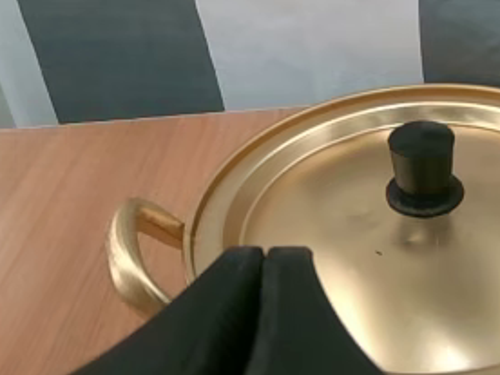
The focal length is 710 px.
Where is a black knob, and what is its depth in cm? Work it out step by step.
Location: (426, 189)
Opposite edges: (425, 122), (425, 216)
Apparent size = 216 − 122 = 94 px
True size ≈ 3.2 cm
Depth = focal length × true size / apparent size = 710 × 3.2 / 94 = 24.2 cm
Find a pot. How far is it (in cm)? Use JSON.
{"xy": [495, 240], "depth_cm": 22.8}
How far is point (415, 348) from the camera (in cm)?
20.0
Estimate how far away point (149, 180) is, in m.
0.409
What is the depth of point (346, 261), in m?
0.228
